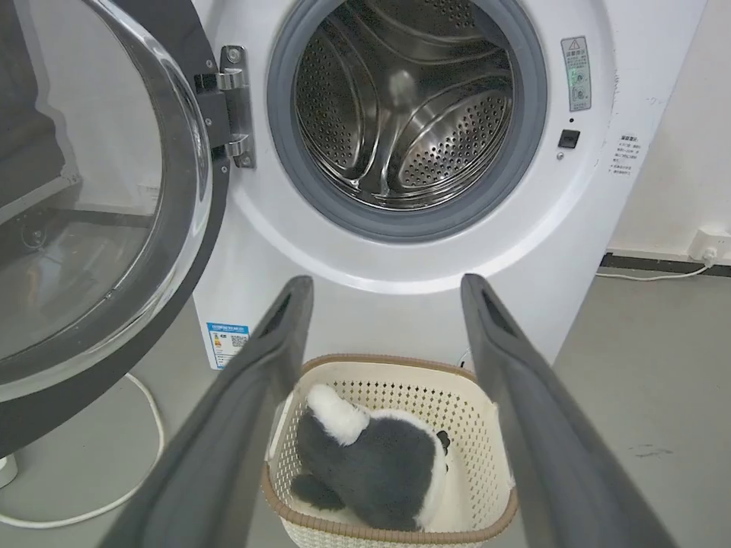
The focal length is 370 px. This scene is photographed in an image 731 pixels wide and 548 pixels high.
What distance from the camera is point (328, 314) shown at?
0.600m

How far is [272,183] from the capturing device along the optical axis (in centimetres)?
51.1

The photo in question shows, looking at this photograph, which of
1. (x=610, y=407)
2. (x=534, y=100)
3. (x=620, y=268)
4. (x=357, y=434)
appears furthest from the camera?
(x=620, y=268)

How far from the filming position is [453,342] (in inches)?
24.12

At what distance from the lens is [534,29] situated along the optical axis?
38.2 centimetres

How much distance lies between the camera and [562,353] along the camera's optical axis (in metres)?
0.809

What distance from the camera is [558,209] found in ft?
1.586

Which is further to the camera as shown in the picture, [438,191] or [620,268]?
[620,268]

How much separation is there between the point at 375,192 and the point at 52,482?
62.6cm

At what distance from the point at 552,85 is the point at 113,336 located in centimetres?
50.7

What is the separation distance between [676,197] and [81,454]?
1.461 m

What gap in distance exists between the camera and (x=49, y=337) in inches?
12.91

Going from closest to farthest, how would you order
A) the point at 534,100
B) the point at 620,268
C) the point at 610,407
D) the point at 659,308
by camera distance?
the point at 534,100 < the point at 610,407 < the point at 659,308 < the point at 620,268

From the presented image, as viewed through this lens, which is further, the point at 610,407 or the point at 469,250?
the point at 610,407

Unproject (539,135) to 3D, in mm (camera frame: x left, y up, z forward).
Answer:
(-216, 172, 441)

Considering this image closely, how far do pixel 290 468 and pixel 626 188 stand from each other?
0.586 meters

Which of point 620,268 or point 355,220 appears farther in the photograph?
point 620,268

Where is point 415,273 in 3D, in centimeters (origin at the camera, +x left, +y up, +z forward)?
(-7.5, 0.0, 56.3)

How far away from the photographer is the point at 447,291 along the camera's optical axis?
0.558m

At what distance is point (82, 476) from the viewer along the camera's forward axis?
563mm

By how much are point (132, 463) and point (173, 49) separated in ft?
1.883

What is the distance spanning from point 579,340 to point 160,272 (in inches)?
34.18

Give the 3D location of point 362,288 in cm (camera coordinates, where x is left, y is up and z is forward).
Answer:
(0.4, -2.3, 56.9)
